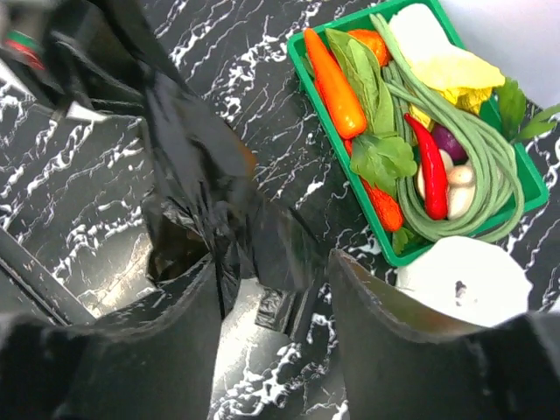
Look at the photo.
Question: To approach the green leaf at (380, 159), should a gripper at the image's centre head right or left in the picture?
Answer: right

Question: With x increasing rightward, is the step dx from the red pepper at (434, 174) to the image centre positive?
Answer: no

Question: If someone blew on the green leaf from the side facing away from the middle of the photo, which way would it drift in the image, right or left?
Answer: left

